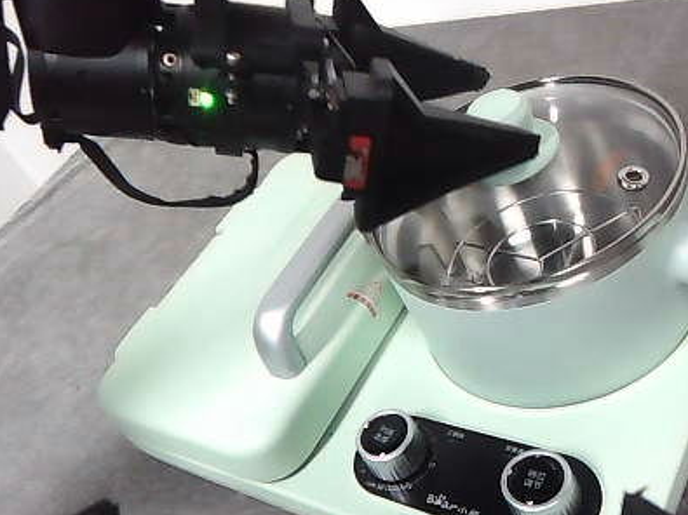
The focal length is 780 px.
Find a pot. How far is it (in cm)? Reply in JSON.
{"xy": [551, 277], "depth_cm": 34.4}
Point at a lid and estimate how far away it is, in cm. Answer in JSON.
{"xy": [577, 237], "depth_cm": 38.7}
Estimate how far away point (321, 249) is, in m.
0.450
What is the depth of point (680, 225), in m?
0.352
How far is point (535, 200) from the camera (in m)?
0.393
